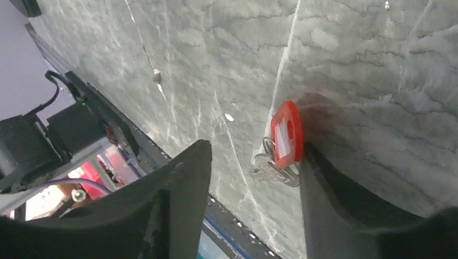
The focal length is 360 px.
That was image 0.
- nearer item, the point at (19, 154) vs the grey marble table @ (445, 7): the grey marble table @ (445, 7)
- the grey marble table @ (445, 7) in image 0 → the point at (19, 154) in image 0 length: 489 mm
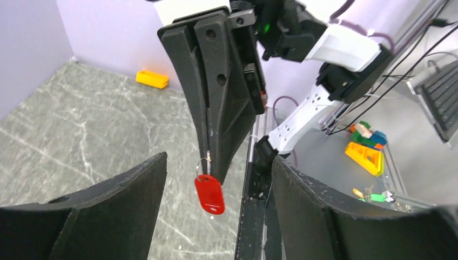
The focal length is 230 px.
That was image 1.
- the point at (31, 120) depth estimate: 664 mm
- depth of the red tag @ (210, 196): 192 mm
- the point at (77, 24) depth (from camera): 774 mm
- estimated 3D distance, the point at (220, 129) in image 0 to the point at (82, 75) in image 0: 375 mm
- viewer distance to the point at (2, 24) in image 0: 674 mm
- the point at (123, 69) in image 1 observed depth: 884 mm
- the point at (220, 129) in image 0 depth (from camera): 219 mm
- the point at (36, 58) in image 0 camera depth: 739 mm
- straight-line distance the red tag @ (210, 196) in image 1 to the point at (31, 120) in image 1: 730 mm
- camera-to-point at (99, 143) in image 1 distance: 669 mm
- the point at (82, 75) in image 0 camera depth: 525 mm
